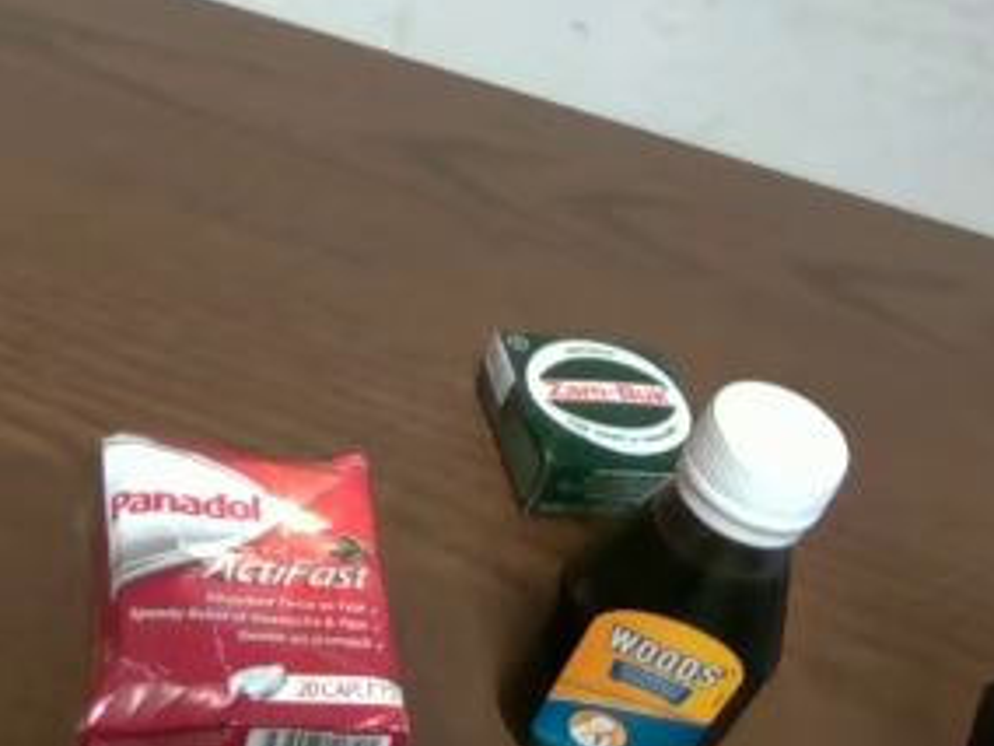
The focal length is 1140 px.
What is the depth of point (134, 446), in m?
0.288
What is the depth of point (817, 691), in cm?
32.7
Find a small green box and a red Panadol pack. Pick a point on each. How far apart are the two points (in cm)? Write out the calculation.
Small green box: at (586, 408), depth ≈ 35.9 cm
Red Panadol pack: at (243, 709), depth ≈ 23.8 cm
Difference across the image ≈ 10.8 cm
Depth difference = 35.9 − 23.8 = 12.1 cm
Total distance = √(difference across the image² + depth difference²) = √(10.8² + 12.1²) = 16.2 cm
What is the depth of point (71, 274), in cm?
39.6
